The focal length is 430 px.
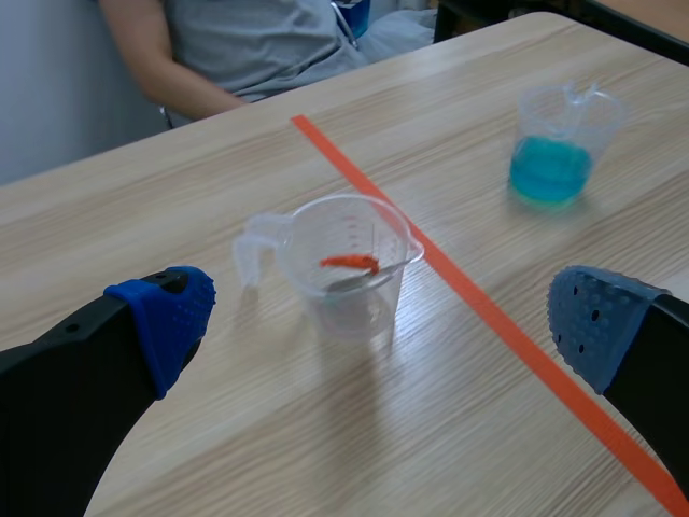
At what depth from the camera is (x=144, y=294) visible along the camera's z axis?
85 mm

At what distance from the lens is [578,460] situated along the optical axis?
0.920ft

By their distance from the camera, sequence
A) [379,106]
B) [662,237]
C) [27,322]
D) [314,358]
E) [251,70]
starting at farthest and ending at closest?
1. [251,70]
2. [379,106]
3. [662,237]
4. [27,322]
5. [314,358]

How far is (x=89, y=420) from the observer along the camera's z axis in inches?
2.87

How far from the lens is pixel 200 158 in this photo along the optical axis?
0.49 metres

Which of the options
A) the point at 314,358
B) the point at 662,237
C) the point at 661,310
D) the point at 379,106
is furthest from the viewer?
the point at 379,106

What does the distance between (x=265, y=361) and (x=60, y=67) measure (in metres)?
0.77

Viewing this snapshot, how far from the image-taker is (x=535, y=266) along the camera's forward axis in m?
0.38

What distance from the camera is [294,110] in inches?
21.52

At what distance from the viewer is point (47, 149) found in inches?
30.07

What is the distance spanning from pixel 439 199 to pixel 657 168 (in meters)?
0.25

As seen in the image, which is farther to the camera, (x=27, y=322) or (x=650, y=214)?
(x=650, y=214)

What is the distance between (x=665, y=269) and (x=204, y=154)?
487 mm

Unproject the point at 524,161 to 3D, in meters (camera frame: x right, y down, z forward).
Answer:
(0.172, -0.103, 0.410)

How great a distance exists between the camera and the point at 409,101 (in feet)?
1.82

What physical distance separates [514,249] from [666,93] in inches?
14.91

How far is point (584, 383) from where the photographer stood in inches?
12.30

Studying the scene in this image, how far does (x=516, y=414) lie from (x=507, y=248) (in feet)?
0.52

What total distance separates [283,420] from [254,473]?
0.04 metres

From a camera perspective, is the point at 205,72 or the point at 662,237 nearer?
the point at 662,237

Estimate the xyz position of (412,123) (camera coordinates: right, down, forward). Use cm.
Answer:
(8.0, -17.8, 52.3)

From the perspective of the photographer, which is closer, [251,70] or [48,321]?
[48,321]

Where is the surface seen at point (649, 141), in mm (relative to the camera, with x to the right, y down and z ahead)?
(355, -148, 493)
